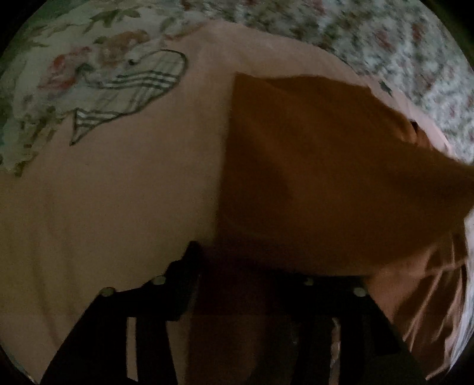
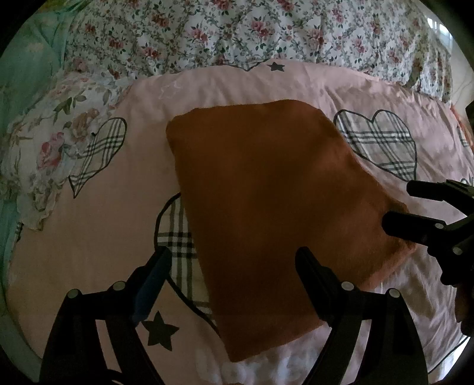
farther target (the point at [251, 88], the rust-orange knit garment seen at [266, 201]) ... the point at [251, 88]
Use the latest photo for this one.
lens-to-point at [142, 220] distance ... 22 cm
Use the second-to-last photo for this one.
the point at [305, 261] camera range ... 11 cm
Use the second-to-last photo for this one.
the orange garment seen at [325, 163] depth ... 13 cm
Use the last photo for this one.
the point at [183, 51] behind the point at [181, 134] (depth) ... 9 cm
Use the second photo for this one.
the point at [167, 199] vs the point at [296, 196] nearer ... the point at [296, 196]
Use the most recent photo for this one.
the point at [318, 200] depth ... 18 cm
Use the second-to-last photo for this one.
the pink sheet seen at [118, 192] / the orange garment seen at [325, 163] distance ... 17 cm
